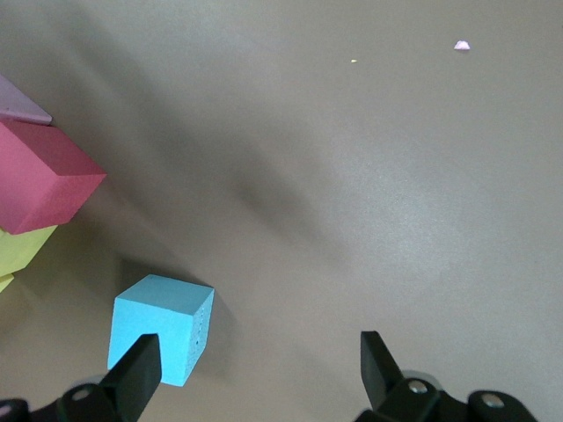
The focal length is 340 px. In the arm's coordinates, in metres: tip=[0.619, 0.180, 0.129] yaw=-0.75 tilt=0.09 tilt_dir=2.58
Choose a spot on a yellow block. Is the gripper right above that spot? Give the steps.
Yellow block: at (4, 280)
Going straight down, the gripper lands at: (283, 261)
Gap right in the picture ~ -0.255 m
Gap up in the picture ~ -0.019 m
Picture right, in the arm's axes = (cos(yaw), sin(yaw)) = (cos(-0.75), sin(-0.75)) = (0.732, -0.682)
Picture up, in the arm's axes = (-sin(yaw), cos(yaw)) = (0.682, 0.732)
Move = gap right * picture right + gap up * picture up = -0.255 * (0.732, -0.682) + (-0.019) * (0.682, 0.732) = (-0.200, 0.160) m
Goal = tip + move = (0.619, 0.180) + (-0.200, 0.160) = (0.419, 0.340) m
Distance to move = sqrt((-0.200)**2 + 0.160**2) = 0.256 m
Lined up (within 0.02 m)? 0.256 >= 0.02, so no
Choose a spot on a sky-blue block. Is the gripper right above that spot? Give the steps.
Sky-blue block: at (171, 308)
Going straight down, the gripper lands at: (283, 261)
Gap right in the picture ~ -0.076 m
Gap up in the picture ~ -0.019 m
Picture right, in the arm's axes = (cos(yaw), sin(yaw)) = (cos(-0.75), sin(-0.75)) = (0.732, -0.682)
Picture up, in the arm's axes = (-sin(yaw), cos(yaw)) = (0.682, 0.732)
Move = gap right * picture right + gap up * picture up = -0.076 * (0.732, -0.682) + (-0.019) * (0.682, 0.732) = (-0.069, 0.038) m
Goal = tip + move = (0.619, 0.180) + (-0.069, 0.038) = (0.550, 0.218) m
Distance to move = sqrt((-0.069)**2 + 0.038**2) = 0.079 m
Lined up (within 0.02 m)? 0.079 >= 0.02, so no
